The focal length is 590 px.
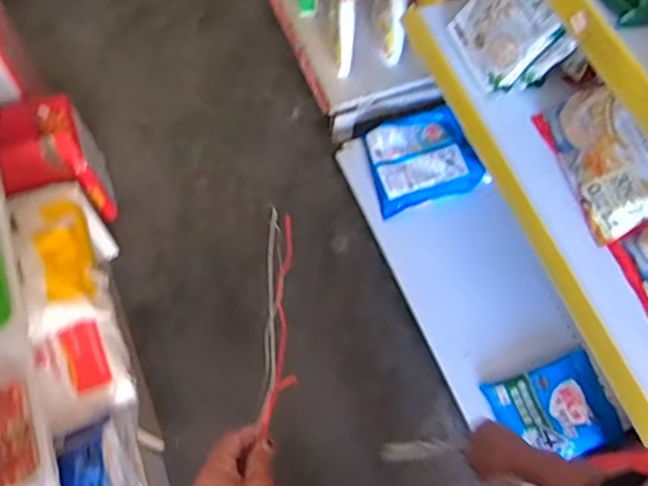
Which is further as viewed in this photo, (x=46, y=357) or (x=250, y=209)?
(x=250, y=209)

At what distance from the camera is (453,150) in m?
1.508

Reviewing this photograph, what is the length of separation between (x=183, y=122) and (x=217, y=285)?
465 millimetres

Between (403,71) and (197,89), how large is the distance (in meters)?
0.573

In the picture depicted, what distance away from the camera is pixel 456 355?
4.441 feet

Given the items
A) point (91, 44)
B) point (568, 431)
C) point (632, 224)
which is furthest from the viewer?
point (91, 44)

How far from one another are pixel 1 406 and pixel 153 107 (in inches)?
42.55

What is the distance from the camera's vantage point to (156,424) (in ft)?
4.372

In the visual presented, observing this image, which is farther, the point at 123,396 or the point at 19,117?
the point at 19,117

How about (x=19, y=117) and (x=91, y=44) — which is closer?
(x=19, y=117)

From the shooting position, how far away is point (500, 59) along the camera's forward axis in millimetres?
1078

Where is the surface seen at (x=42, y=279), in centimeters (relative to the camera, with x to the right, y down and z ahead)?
(-51.0, 6.5, 104.9)

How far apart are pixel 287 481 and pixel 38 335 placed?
2.046 ft

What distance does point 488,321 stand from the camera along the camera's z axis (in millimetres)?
1383

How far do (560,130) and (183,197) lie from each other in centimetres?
91.9

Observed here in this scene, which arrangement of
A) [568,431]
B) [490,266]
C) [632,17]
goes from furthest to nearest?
[490,266] → [568,431] → [632,17]

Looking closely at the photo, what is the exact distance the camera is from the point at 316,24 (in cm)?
157.5

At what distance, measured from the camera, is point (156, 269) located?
1458 millimetres

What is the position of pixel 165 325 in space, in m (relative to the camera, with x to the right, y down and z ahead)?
(-0.389, 0.202, 1.433)

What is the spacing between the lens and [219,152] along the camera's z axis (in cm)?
157.9

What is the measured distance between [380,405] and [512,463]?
768mm

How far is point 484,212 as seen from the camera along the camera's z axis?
1.472 meters

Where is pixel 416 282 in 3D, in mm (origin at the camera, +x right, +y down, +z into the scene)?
(220, 94, 1411)
